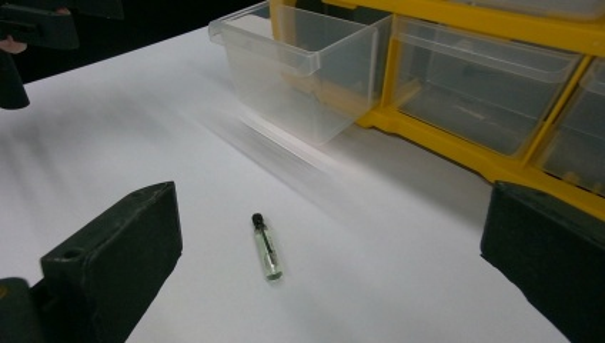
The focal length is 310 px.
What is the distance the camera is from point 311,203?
0.795 feet

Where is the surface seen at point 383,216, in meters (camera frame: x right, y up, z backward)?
(0.060, -0.033, -0.228)

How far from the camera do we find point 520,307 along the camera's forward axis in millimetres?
175

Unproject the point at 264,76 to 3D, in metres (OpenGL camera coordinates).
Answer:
(-0.030, 0.076, -0.251)

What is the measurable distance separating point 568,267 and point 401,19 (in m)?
0.21

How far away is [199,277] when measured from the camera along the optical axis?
0.666 feet

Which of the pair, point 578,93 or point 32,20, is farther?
point 32,20

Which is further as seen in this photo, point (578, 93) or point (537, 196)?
point (578, 93)

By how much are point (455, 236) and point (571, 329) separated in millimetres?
151

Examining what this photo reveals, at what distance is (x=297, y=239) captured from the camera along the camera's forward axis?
0.720 ft

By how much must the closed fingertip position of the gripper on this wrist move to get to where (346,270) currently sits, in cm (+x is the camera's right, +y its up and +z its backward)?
(2.0, -5.8, -8.7)

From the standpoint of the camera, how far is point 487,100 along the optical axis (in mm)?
222

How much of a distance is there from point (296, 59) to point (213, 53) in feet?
1.04

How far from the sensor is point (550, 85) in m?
0.19

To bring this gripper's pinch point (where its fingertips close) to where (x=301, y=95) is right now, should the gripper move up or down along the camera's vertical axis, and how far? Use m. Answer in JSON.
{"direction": "up", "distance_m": 0.062}

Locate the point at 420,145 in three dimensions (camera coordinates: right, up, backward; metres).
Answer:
(0.108, 0.024, -0.282)

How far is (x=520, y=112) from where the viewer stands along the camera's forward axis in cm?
20.9

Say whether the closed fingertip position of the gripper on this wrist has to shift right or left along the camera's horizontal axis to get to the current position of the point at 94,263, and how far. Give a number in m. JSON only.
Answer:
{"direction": "left", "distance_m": 0.048}

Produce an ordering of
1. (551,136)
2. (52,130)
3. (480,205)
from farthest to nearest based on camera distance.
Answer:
(52,130)
(480,205)
(551,136)

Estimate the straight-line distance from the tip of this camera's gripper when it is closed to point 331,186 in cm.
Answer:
14.2

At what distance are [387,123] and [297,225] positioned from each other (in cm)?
12.8

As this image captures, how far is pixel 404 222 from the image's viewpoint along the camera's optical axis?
223 mm

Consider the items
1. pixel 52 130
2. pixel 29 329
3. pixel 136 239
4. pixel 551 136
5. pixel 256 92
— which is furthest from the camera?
pixel 52 130

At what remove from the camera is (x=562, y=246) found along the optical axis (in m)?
0.07

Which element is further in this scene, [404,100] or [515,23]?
[404,100]

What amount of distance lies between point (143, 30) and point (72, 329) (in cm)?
69.2

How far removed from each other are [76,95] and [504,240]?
0.49 m
